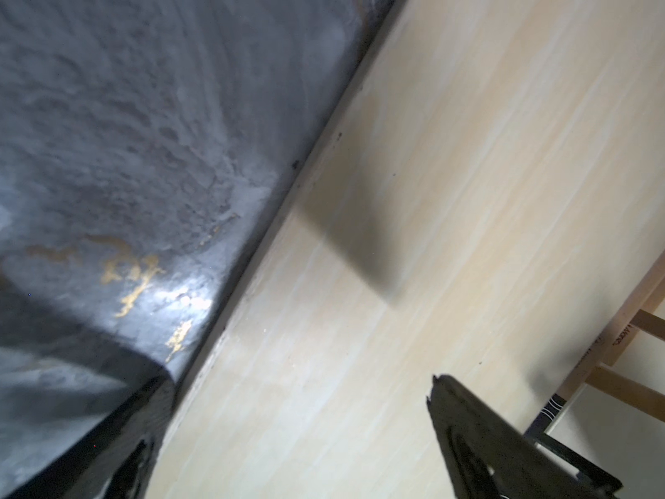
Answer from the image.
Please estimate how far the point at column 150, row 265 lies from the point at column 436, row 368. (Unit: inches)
6 in
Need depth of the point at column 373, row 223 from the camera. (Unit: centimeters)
10 cm
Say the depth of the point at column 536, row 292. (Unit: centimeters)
20 cm
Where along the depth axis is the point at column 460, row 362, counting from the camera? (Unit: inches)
8 in
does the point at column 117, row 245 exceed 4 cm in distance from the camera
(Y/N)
Y
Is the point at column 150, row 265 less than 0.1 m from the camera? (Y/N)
Y
